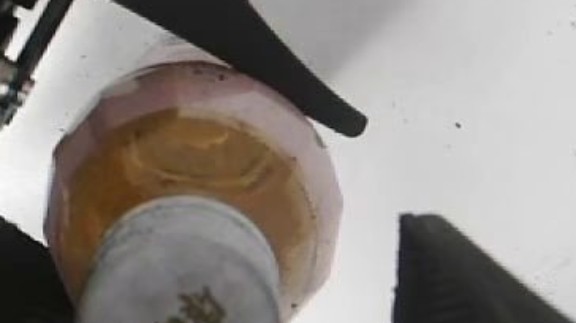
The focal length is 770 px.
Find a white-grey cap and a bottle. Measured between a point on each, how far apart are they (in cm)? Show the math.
White-grey cap: at (178, 311), depth ≈ 10.9 cm
Bottle: at (195, 203), depth ≈ 12.3 cm
Difference in the image plane ≈ 1.4 cm
Depth difference = 12.3 - 10.9 = 1.4 cm
Straight-line distance = √(difference in the image plane² + depth difference²) = √(1.4² + 1.4²) = 2.0 cm
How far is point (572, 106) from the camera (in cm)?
32.2
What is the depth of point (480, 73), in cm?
32.0
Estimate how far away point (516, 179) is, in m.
0.327
